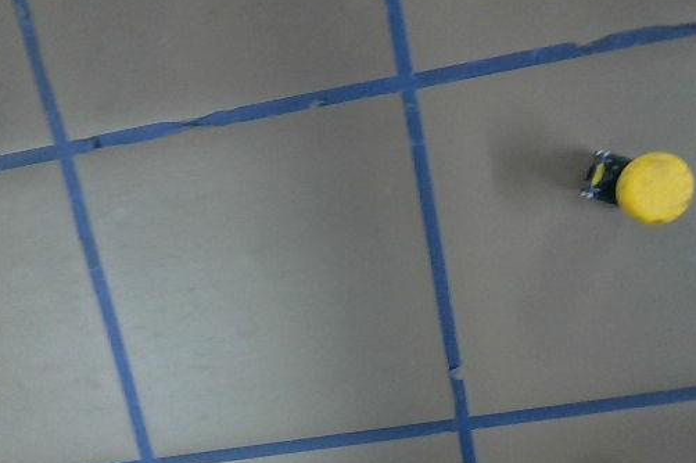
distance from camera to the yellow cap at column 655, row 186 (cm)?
roughly 33.5cm

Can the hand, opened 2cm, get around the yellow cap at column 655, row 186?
no

